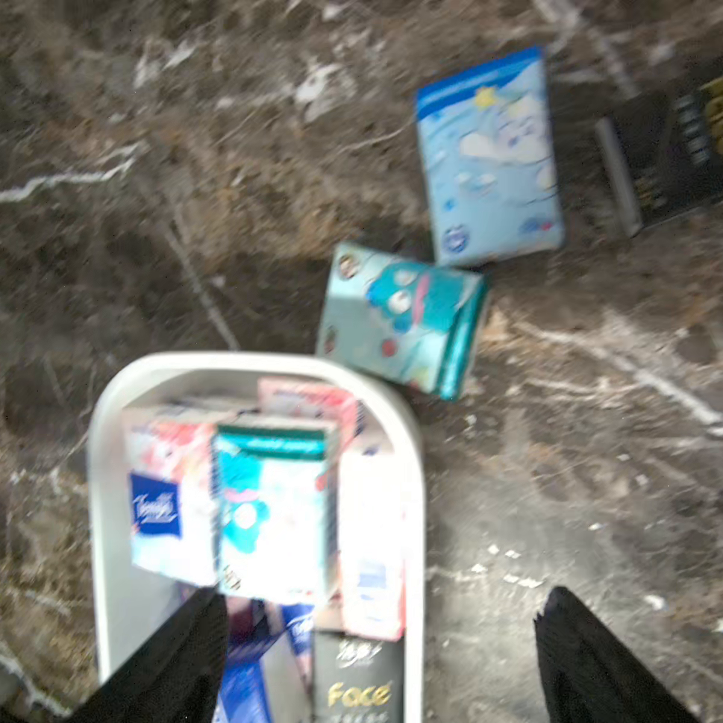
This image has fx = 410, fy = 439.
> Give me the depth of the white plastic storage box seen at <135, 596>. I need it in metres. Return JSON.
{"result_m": 0.210}
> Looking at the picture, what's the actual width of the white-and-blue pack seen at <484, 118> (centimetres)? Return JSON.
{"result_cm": 5.2}
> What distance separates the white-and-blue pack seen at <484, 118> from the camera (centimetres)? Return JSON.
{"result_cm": 16.9}
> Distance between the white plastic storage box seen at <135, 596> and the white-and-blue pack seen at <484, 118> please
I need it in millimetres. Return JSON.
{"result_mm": 271}
